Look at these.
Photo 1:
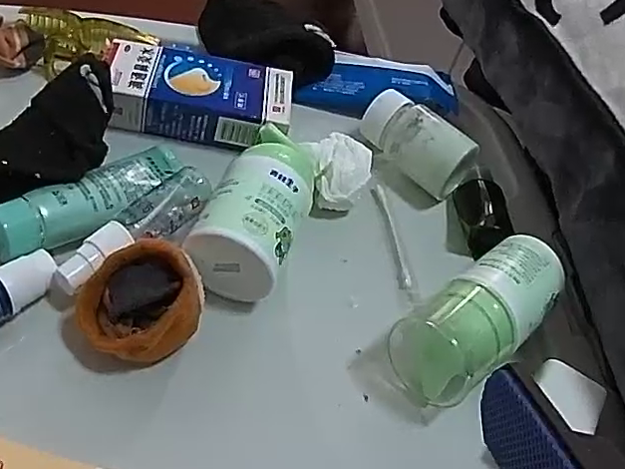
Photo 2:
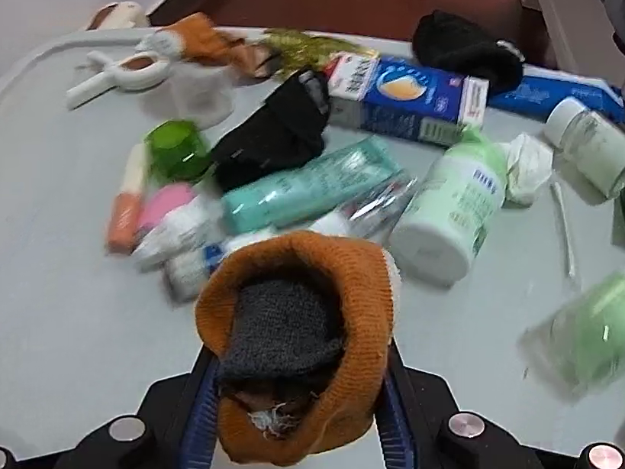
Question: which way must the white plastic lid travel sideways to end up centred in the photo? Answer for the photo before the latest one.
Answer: right

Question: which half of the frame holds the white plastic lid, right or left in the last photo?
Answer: right

